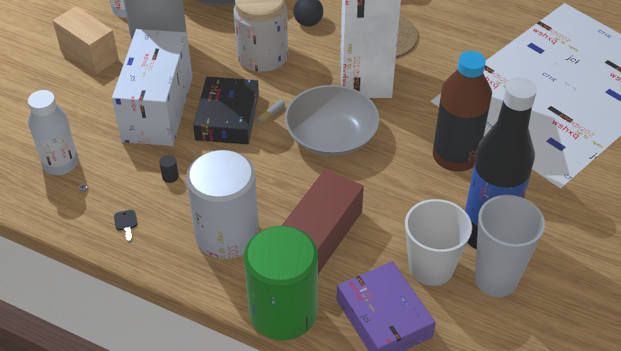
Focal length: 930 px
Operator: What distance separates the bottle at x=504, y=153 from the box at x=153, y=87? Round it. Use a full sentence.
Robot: The bottle at x=504, y=153 and the box at x=153, y=87 are 44 cm apart.
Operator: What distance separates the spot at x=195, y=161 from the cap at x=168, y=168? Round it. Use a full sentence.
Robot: The spot at x=195, y=161 and the cap at x=168, y=168 are 11 cm apart.
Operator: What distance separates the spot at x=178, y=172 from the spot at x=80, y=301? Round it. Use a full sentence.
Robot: The spot at x=178, y=172 and the spot at x=80, y=301 are 104 cm apart.
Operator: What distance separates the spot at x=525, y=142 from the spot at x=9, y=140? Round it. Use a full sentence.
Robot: The spot at x=525, y=142 and the spot at x=9, y=140 are 64 cm apart.
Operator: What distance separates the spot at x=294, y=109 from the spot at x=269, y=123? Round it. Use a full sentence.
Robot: The spot at x=294, y=109 and the spot at x=269, y=123 are 4 cm apart.
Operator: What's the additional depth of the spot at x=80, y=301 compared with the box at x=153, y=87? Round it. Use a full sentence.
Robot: The distance from the camera to the spot at x=80, y=301 exceeds that to the box at x=153, y=87 by 95 cm.
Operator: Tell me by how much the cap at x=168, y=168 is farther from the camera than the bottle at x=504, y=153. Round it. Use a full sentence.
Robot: In this image, the cap at x=168, y=168 is behind the bottle at x=504, y=153 by roughly 16 cm.
